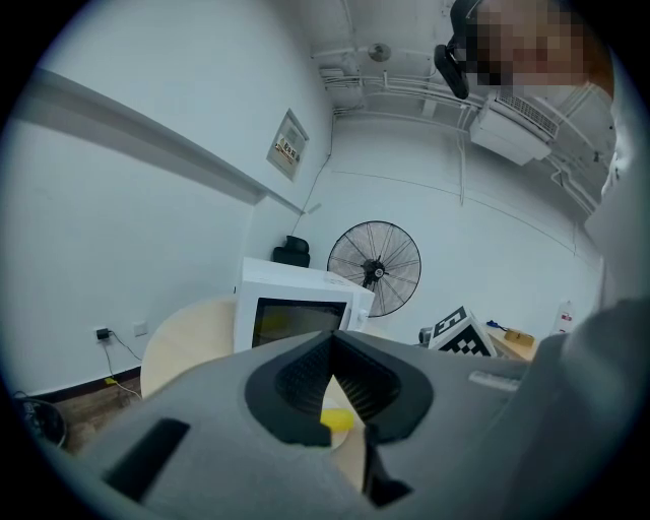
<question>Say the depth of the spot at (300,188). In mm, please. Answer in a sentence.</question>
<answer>The estimated depth of the spot at (300,188) from the camera is 1611 millimeters.</answer>
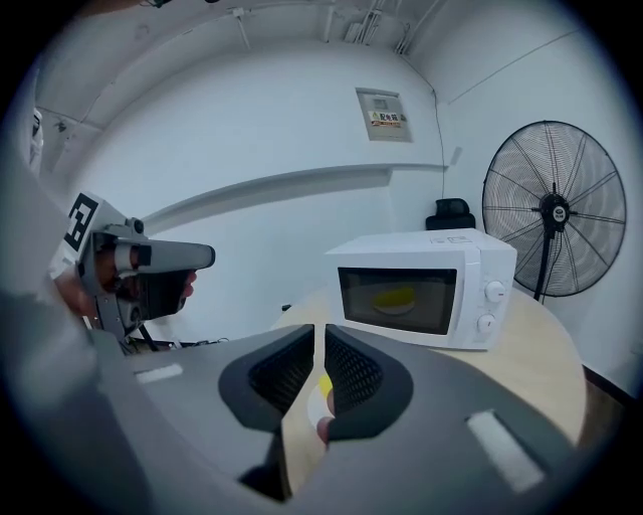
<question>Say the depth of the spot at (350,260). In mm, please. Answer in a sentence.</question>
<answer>The estimated depth of the spot at (350,260) from the camera is 362 millimeters.</answer>
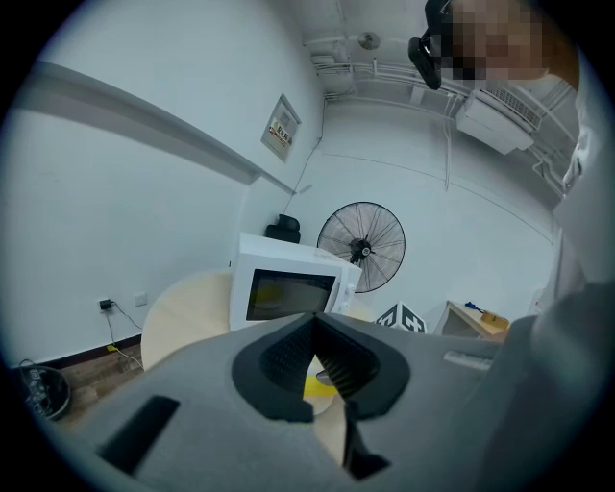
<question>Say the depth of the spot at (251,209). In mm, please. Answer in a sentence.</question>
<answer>The estimated depth of the spot at (251,209) from the camera is 1305 millimeters.</answer>
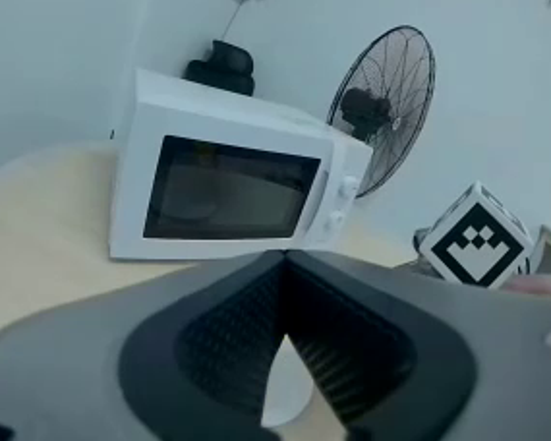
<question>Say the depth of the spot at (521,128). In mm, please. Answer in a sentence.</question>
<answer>The estimated depth of the spot at (521,128) from the camera is 1354 millimeters.</answer>
